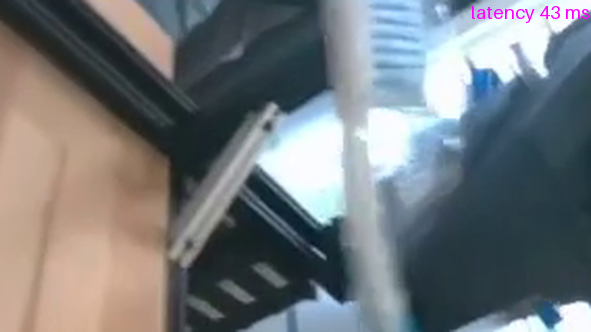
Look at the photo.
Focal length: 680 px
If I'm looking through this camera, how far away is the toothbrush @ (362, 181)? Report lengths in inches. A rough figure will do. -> 5
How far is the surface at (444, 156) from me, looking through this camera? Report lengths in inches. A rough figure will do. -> 5
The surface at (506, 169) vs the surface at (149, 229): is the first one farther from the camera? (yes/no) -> No
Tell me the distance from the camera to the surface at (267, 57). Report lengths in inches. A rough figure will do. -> 23
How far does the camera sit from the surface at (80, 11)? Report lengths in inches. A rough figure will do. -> 23
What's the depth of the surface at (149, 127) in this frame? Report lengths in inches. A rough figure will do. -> 23
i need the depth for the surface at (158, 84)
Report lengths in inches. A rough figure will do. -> 24
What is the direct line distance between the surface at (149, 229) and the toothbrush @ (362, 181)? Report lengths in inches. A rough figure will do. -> 17
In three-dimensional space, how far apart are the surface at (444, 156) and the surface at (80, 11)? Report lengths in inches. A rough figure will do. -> 20
